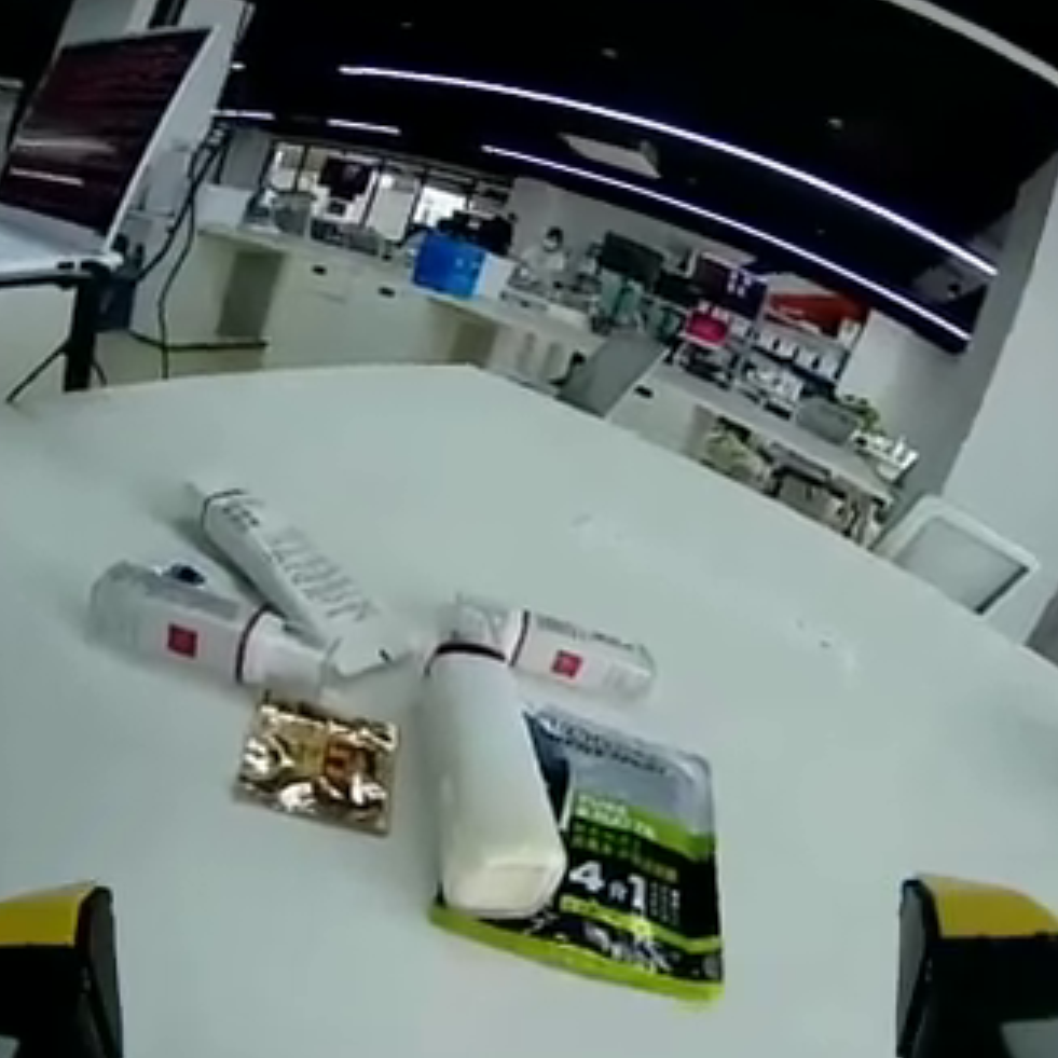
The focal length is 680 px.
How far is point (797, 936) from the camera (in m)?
0.264
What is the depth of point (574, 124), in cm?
460.2
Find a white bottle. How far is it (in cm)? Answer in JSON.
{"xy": [490, 781], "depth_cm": 24.2}
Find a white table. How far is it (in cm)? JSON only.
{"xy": [842, 791], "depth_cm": 38.5}
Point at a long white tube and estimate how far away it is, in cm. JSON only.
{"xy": [289, 580], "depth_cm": 35.5}
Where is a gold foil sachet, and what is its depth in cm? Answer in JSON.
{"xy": [318, 761], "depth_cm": 27.2}
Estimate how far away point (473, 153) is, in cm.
484.1
